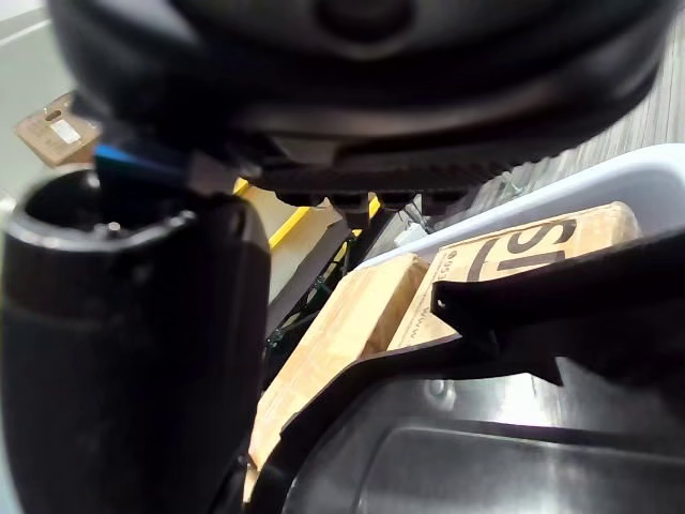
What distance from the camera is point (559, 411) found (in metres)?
0.128

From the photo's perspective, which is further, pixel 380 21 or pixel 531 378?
pixel 531 378

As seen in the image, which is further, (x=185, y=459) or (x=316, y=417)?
(x=316, y=417)

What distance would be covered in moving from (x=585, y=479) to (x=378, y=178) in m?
0.130

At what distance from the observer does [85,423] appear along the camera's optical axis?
4.3 cm

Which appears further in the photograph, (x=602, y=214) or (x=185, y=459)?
(x=602, y=214)

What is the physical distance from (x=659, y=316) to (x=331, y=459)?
16.4 cm

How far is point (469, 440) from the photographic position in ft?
0.460

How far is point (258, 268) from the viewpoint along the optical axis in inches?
2.39

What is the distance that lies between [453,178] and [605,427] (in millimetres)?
118

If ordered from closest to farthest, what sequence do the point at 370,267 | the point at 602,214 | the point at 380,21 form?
the point at 380,21 < the point at 602,214 < the point at 370,267

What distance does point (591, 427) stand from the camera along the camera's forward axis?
12.2 cm

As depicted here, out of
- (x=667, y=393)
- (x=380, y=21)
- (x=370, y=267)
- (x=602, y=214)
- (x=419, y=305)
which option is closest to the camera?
(x=380, y=21)

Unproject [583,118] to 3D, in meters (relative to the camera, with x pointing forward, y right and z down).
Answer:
(0.053, 0.038, -0.024)

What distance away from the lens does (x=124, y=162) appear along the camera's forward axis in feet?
0.161

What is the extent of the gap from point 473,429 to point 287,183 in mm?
132

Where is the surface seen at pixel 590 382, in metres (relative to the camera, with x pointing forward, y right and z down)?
(0.126, 0.093, 0.046)

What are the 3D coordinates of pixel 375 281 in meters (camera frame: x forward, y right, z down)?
(0.341, 0.026, 0.018)

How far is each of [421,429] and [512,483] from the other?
42 millimetres

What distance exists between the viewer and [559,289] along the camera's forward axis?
0.118 m

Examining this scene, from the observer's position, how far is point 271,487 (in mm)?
193

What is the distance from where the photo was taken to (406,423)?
0.162 meters

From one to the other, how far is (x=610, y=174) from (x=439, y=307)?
16.8 centimetres
